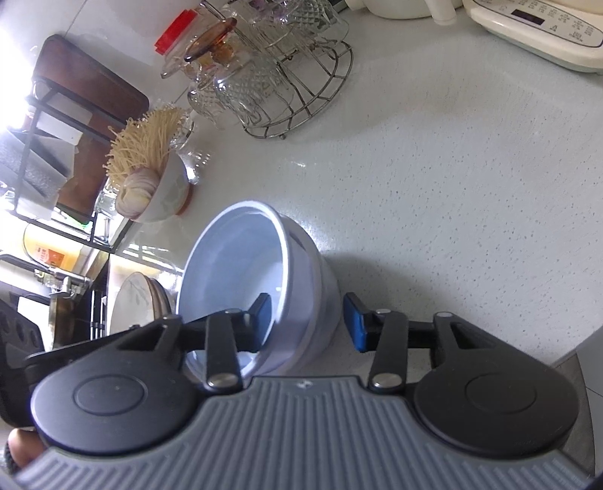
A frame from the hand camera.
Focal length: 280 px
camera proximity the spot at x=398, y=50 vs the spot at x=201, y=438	the spot at x=201, y=438
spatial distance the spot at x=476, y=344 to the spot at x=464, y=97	198mm
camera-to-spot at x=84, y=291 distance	737mm
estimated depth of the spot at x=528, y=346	110mm
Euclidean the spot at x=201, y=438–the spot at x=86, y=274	1069mm
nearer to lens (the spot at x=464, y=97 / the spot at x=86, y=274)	the spot at x=464, y=97
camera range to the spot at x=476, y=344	68mm
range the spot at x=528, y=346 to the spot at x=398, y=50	289mm
